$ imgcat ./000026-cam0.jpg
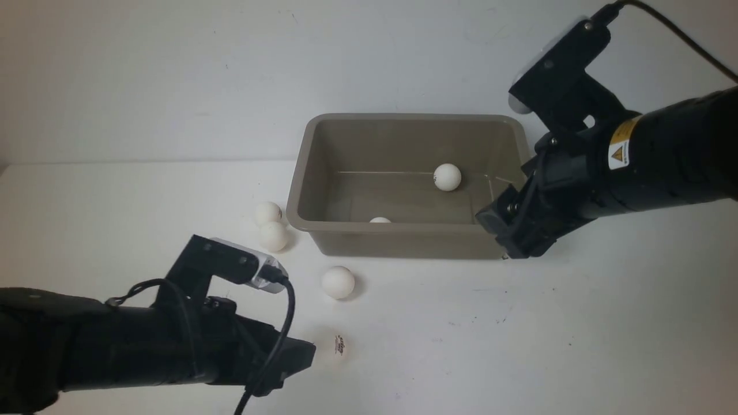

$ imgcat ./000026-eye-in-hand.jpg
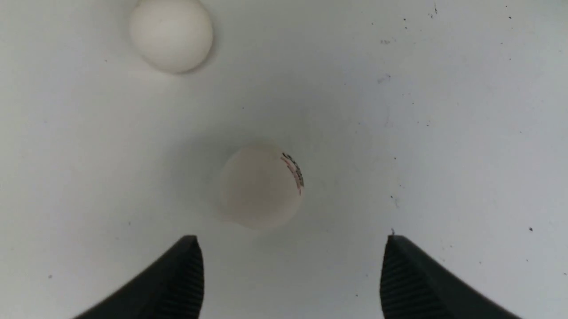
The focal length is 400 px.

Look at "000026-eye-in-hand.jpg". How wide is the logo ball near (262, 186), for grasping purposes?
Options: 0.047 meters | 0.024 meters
0.047 meters
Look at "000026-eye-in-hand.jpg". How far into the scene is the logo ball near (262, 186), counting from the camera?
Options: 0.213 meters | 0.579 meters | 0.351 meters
0.213 meters
